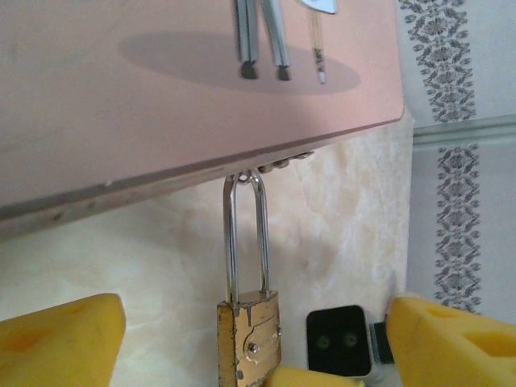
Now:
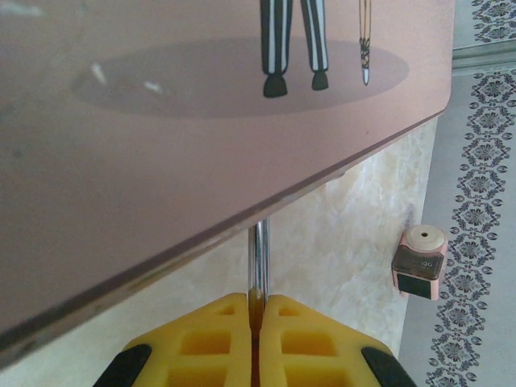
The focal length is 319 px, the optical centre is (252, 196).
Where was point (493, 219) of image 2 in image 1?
[475, 283]
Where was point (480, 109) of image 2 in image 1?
[447, 179]
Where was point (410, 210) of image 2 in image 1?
[394, 277]
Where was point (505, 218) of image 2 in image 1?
[485, 282]
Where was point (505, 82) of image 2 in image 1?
[465, 156]
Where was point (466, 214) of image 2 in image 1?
[448, 278]
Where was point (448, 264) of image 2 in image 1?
hidden
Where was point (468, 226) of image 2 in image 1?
[451, 290]
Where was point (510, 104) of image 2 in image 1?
[473, 175]
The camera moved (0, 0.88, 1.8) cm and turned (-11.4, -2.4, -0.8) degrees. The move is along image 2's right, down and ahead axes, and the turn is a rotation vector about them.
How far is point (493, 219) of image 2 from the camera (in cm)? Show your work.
Match in image 1: (475, 283)
Lens distortion: small
With the camera's turn undone = (475, 283) rotated by (11.4, 2.4, 0.8) degrees = (486, 222)
Shift in x = 486 - 493 = -7 px, too small to triangulate
Estimated depth ≈ 54.5 cm
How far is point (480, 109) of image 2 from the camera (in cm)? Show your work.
Match in image 1: (447, 179)
Lens distortion: small
With the camera's turn undone = (447, 179) rotated by (11.4, 2.4, 0.8) degrees = (473, 115)
Shift in x = 473 - 480 = -7 px, too small to triangulate
Estimated depth ≈ 58.7 cm
